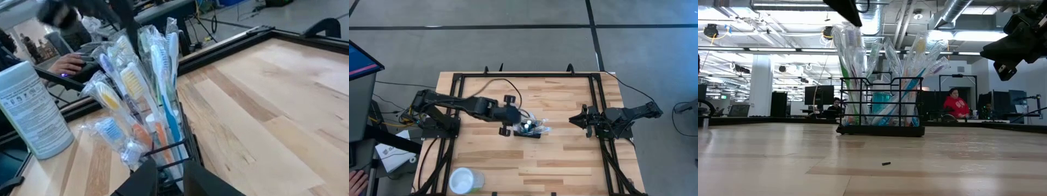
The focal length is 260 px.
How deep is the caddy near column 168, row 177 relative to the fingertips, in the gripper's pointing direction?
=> Approx. 0.134 m.
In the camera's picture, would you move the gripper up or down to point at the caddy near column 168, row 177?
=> It's down.
